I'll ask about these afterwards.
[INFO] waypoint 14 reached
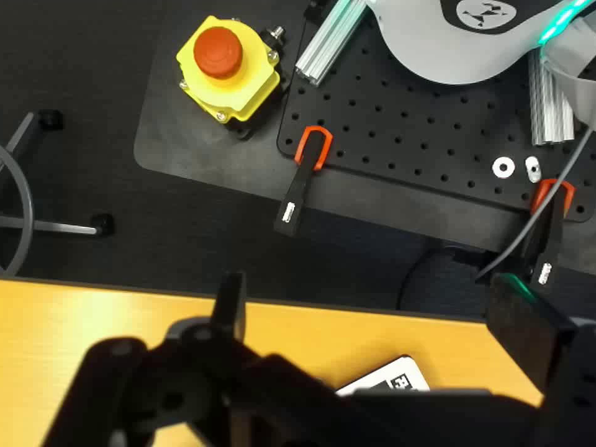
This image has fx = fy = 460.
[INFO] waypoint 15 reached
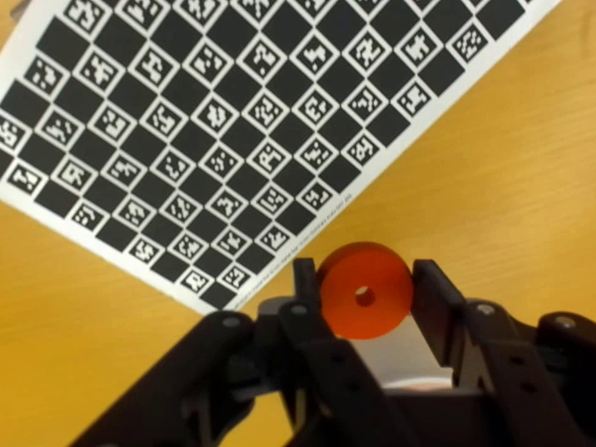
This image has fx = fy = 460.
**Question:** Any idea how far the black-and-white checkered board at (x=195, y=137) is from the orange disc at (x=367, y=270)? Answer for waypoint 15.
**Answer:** 5.6 inches.

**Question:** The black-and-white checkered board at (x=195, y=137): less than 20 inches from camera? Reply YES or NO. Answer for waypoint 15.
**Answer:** YES.

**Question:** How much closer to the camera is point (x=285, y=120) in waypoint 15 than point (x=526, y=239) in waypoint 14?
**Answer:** 7.2 inches.

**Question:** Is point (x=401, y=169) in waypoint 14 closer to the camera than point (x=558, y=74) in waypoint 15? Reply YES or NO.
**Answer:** NO.

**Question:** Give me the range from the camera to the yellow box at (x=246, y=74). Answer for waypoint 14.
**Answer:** 14.9 inches.

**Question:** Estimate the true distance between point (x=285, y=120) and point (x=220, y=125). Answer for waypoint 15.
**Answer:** 1.4 inches.

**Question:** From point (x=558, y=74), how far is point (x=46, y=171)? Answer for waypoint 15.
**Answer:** 11.8 inches.

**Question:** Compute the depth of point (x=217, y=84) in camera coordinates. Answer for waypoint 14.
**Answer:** 14.8 inches.

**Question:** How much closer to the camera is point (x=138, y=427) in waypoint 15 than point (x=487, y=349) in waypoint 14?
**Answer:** 13.1 inches.

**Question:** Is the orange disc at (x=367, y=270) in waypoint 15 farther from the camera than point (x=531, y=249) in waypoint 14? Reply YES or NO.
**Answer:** NO.

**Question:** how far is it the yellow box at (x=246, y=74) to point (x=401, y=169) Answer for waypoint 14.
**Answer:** 6.6 inches.

